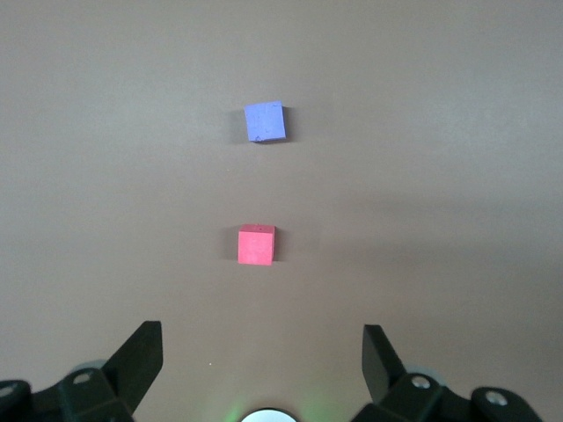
To line the gripper up with the pinkish-red cube, it needs to move 4 centimetres to the left.
Ignoring sideways offset, the pinkish-red cube is ahead of the fingertips along the gripper's pointing direction by 44 centimetres.
